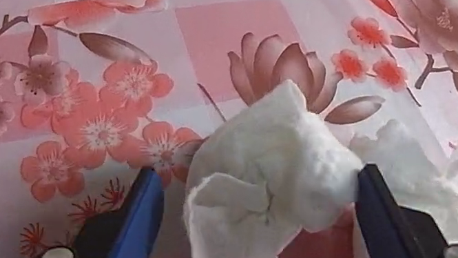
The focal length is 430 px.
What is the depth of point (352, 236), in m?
0.146
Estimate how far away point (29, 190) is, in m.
0.136
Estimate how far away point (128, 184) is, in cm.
14.7
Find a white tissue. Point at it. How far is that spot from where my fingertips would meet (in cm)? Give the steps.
Where the fingertips would meet: at (258, 182), depth ≈ 13.1 cm
White tissue: at (271, 176), depth ≈ 11.6 cm
Forward = object depth − fingertip depth = 11.6 − 13.1 = -1.5 cm
Right of the fingertips ≈ 0.3 cm
Down from the fingertips ≈ -0.6 cm
Straight-line distance = √(forward² + right² + down²) = √((-1.5)² + 0.3² + (-0.6)²) = 1.6 cm
